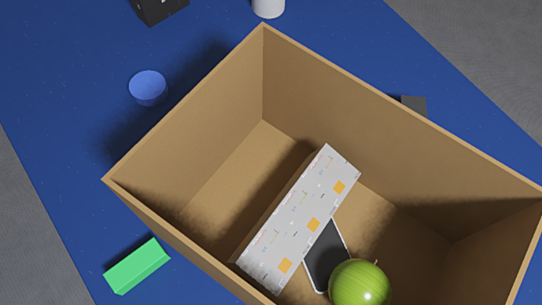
Which is farther away in this picture, the cylinder at x=148, y=88 or the block at x=136, y=266? Use a full sentence. Given the cylinder at x=148, y=88 and the block at x=136, y=266, the farther one from the lens is the cylinder.
What's the spatial distance between the box at x=294, y=221 and the block at x=136, y=266 in centimeters? Use a full sentence. The distance of the box at x=294, y=221 from the block at x=136, y=266 is about 22.4 centimetres.
Compute the depth of the box at x=294, y=221 in camera coordinates. (Unit: centimeters) Use a full sentence. From the viewpoint of this photo, the box at x=294, y=221 is 49.8 centimetres away.
If you measured straight from the spot at x=185, y=154 to the cylinder at x=148, y=88 with a ruler, what would you get in centimeters? Use a full sentence. The spot at x=185, y=154 and the cylinder at x=148, y=88 sit about 23.1 centimetres from each other.
Is the separation between the spot at x=264, y=98 and the camera under 30 centimetres? No
From this vantage point, how far off is the spot at x=351, y=237 in centimeters? Use a full sentence. Relative to the camera, the spot at x=351, y=237 sits at a depth of 57.3 centimetres.
